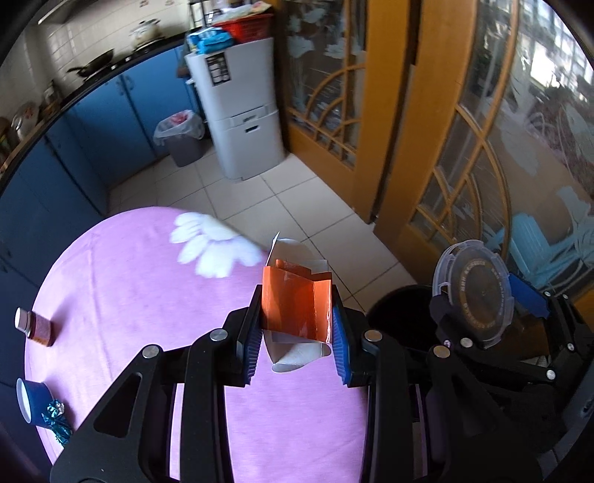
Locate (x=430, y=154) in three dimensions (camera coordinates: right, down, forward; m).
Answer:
(0.348, -0.219, 0.488)

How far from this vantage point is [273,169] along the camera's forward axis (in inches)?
46.68

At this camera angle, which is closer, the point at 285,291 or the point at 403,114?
the point at 285,291

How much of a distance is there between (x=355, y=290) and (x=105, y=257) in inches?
29.96

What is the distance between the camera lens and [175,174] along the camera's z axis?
4.123ft

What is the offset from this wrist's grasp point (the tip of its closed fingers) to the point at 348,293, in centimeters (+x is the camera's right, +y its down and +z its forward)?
(19.0, 16.2, 66.5)

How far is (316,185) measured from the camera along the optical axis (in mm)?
1095

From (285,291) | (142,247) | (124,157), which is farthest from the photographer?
(124,157)

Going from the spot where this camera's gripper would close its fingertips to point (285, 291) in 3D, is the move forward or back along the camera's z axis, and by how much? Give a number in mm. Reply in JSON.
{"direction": "back", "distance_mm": 33}

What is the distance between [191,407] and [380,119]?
0.719 m

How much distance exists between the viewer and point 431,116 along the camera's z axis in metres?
0.422

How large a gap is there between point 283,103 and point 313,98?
10.48 inches

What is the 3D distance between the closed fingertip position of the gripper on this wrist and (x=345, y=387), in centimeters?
8.8

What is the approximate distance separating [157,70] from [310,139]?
3.426 ft

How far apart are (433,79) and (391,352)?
0.565 m

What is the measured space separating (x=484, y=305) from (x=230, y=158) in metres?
1.131

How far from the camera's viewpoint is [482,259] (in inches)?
5.17

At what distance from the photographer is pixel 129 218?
0.257 metres

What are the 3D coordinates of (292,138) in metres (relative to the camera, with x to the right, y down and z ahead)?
(-0.021, -0.539, 1.139)

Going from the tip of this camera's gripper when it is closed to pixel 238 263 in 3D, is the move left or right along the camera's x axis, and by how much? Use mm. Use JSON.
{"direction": "left", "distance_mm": 54}

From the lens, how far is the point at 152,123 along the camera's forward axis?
1121 millimetres

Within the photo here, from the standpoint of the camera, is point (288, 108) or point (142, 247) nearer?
point (142, 247)

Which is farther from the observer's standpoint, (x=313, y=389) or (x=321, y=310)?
(x=313, y=389)

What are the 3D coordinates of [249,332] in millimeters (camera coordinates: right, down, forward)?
(-17, 34, 77)

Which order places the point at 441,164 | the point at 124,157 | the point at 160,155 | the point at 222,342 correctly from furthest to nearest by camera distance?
1. the point at 160,155
2. the point at 124,157
3. the point at 441,164
4. the point at 222,342

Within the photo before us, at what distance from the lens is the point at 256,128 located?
3.220ft

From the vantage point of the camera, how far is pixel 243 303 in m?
0.188
